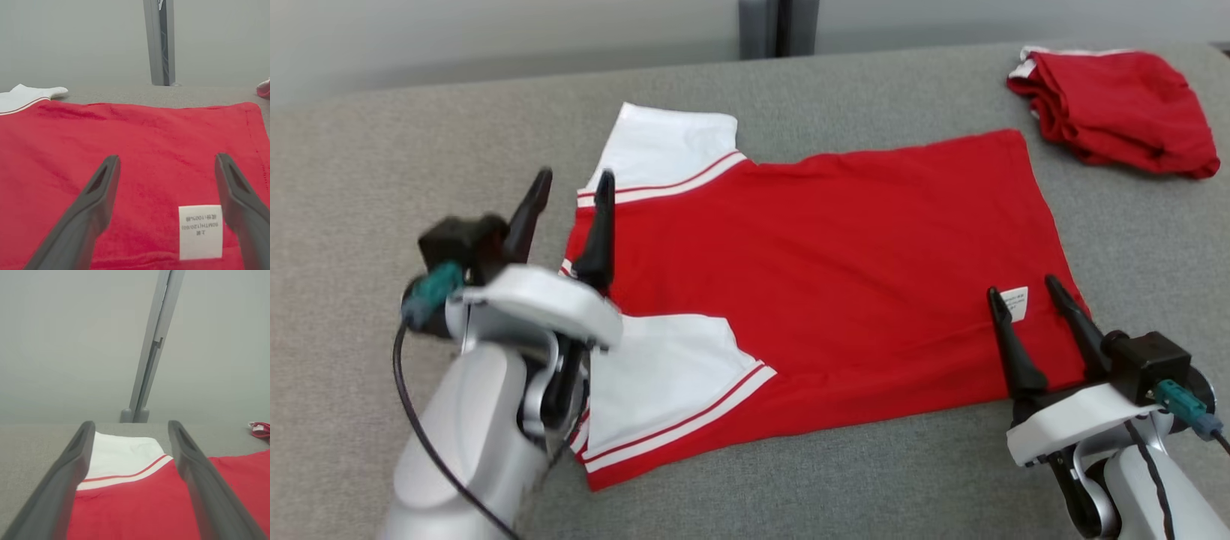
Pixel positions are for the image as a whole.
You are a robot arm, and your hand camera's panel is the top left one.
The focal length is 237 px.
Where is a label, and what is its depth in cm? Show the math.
Pixel: (200, 231)
Opposite edges: (200, 205), (201, 258)
Size in the image = sqrt((201 - 200)^2 + (258 - 205)^2) = 53 px
True size ≈ 3.3 cm
Distance = focal length * true size / size in the image = 237 * 3.3 / 53 = 14.8 cm
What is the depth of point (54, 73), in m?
0.71
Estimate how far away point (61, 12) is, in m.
0.60
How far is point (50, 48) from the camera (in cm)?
66.4
